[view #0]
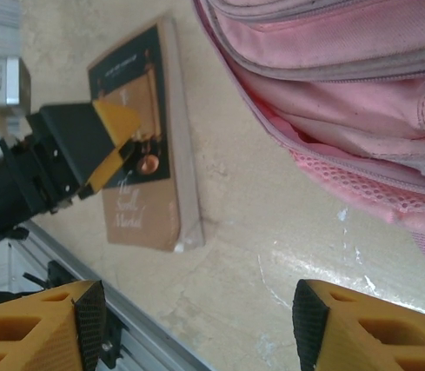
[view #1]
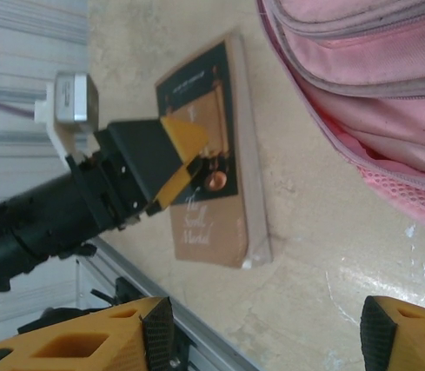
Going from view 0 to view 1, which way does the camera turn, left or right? Left
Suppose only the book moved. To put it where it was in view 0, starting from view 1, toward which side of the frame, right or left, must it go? Left
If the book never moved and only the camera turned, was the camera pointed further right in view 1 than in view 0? No
